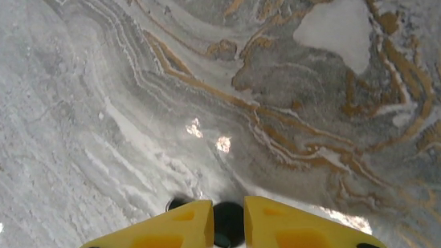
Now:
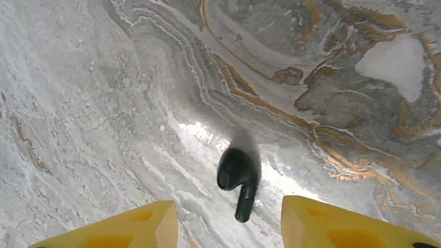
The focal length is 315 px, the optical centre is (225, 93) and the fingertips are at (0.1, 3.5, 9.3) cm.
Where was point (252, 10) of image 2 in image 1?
out of view
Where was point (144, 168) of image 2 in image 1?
[88, 161]
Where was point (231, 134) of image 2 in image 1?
[169, 120]
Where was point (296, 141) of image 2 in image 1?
[236, 125]
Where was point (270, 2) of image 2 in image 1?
out of view
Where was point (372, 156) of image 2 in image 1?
[320, 140]
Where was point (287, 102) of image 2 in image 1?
[224, 81]
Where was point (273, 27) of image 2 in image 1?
out of view
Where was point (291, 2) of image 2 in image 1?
out of view
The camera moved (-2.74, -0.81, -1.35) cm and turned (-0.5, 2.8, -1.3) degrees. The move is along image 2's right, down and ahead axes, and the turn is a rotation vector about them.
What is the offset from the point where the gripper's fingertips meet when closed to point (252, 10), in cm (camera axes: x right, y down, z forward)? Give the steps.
Match in image 1: out of view, so can't triangulate
Depth by eye ≈ 10.8 cm
Right of the camera = (x - centre x) × depth / focal length = (252 - 225) × 10.8 / 315 = 0.9 cm
Down from the camera = (y - centre y) × depth / focal length = (10 - 93) × 10.8 / 315 = -2.8 cm
From the fingertips = (right, down, depth) - fingertips = (0.9, -2.8, 10.8) - (0.1, 3.5, 9.3) = (0.8, -6.3, 1.5) cm
Between the fingers? no
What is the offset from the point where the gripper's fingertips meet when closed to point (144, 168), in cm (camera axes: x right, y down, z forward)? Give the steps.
Match in image 1: (88, 161)
Lens distortion: small
Corrected for the turn = (88, 161) rotated by (0.5, -2.8, 1.3) degrees = (68, 156)
Shift in x = 68 - 144 = -76 px
Pixels from centre = 68 - 225 = -157 px
Depth = (focal length × move right - pixels from centre × move ahead) / shift = (315 × (-2.74) - (-157) × (-1.35)) / (-76) = (-863.1 - 211.95) / (-76) = -1075.05 / (-76) = 14.1 cm
Right of the camera = (x - centre x) × depth / focal length = (144 - 225) × 14.1 / 315 = -3.6 cm
Down from the camera = (y - centre y) × depth / focal length = (168 - 93) × 14.1 / 315 = 3.4 cm
From the fingertips = (right, down, depth) - fingertips = (-3.6, 3.4, 14.1) - (0.1, 3.5, 9.3) = (-3.7, -0.1, 4.8) cm
Between the fingers? no
